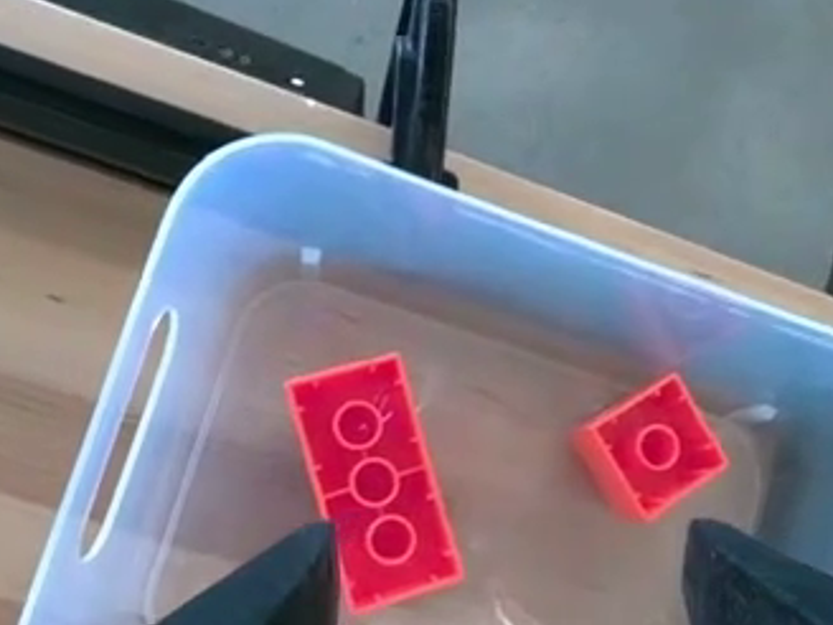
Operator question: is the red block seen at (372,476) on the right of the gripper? no
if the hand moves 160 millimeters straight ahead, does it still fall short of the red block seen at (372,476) no
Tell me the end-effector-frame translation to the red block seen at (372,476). left 30 millimeters; down 39 millimeters; forward 108 millimeters
